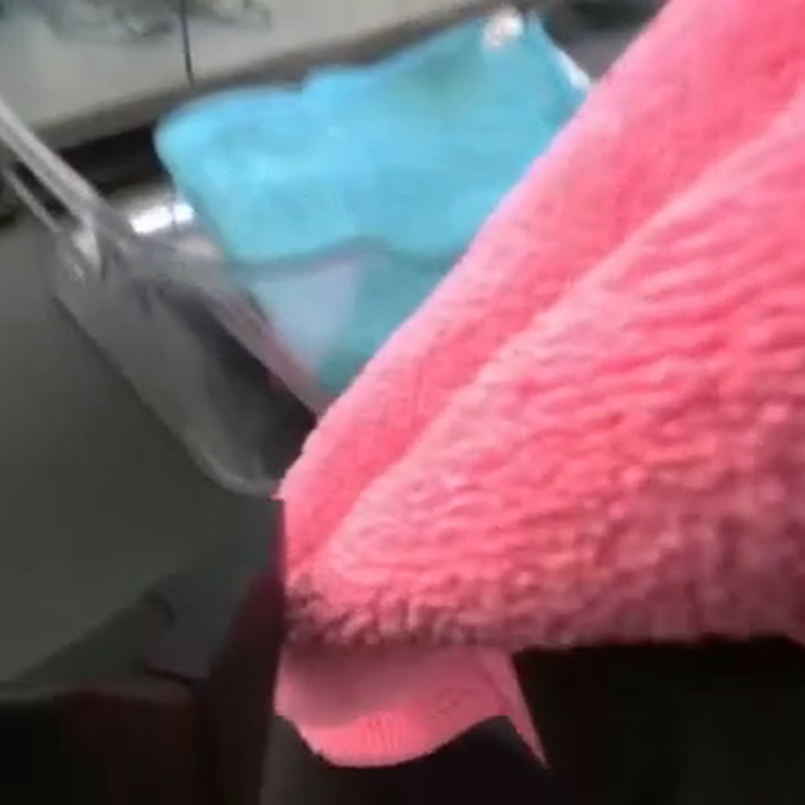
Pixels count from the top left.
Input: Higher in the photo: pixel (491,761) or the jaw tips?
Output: the jaw tips
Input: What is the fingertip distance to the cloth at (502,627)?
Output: 0.035 metres
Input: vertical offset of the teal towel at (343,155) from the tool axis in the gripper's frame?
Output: up: 0.053 metres
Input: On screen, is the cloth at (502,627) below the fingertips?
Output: yes
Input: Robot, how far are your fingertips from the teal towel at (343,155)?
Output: 0.190 metres
